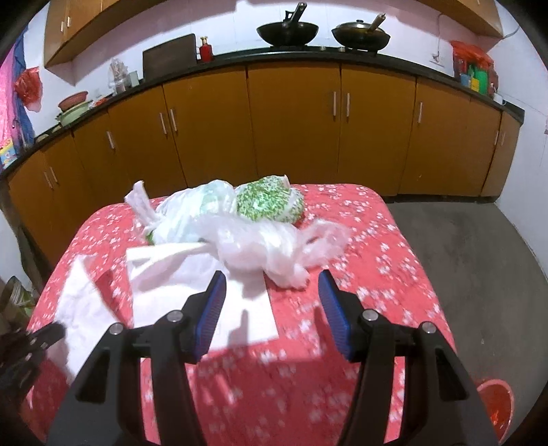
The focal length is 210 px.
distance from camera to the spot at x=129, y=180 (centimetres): 98.6
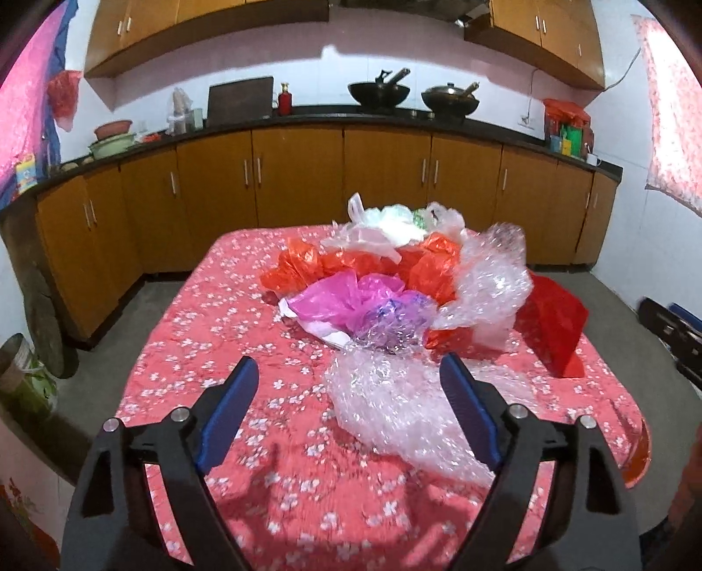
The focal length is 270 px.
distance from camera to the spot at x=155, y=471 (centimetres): 12.4
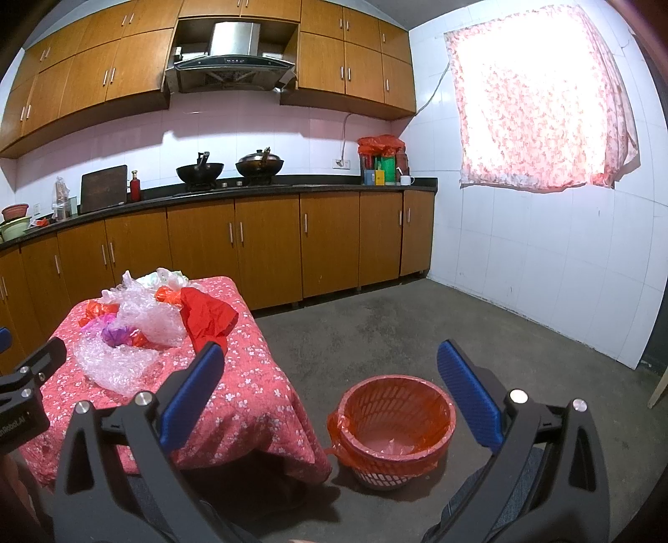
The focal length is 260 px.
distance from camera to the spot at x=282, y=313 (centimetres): 158.0
